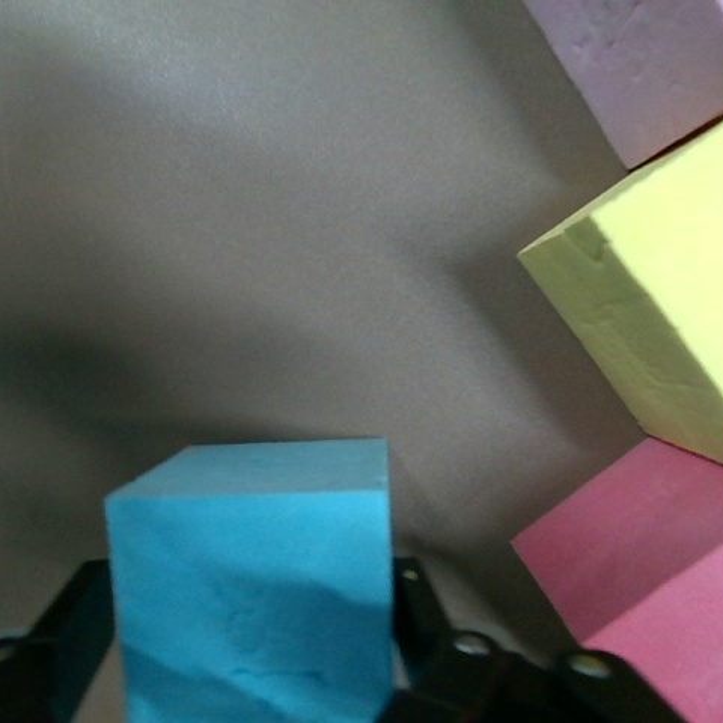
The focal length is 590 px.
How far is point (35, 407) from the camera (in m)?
0.19
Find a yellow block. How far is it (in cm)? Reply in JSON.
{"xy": [657, 271], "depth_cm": 10.7}
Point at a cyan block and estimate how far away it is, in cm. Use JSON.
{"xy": [252, 549], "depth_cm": 12.0}
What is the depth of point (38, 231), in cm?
18.4
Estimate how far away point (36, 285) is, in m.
0.18
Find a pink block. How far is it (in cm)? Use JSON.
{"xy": [651, 564], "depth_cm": 11.7}
